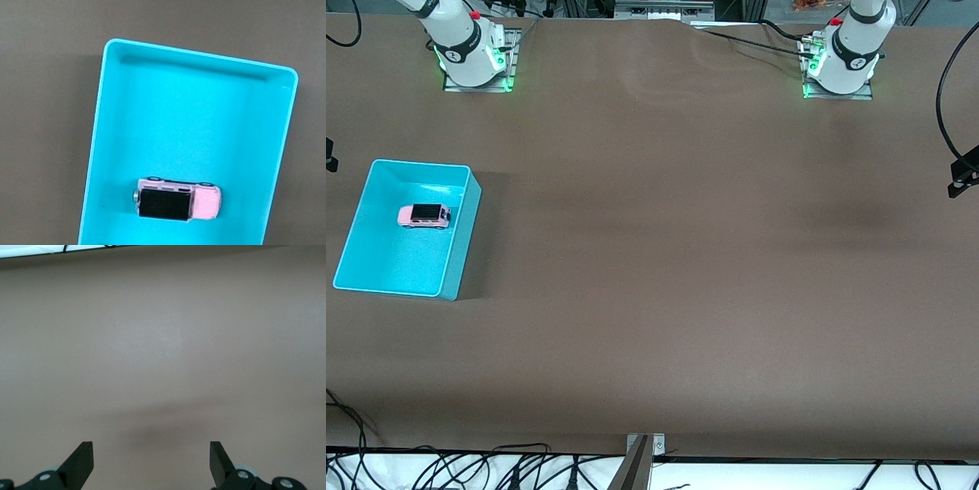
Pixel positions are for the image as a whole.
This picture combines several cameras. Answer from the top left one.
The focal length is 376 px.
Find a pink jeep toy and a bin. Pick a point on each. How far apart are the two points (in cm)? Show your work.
Pink jeep toy: at (179, 201), depth ≈ 53.2 cm
Bin: at (97, 164), depth ≈ 51.6 cm
Difference in the image plane ≈ 12.6 cm
Depth difference = 53.2 - 51.6 = 1.6 cm
Total distance = √(difference in the image plane² + depth difference²) = √(12.6² + 1.6²) = 12.7 cm
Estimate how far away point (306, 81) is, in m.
0.56
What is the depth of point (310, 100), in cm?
56.1
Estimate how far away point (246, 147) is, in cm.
55.8
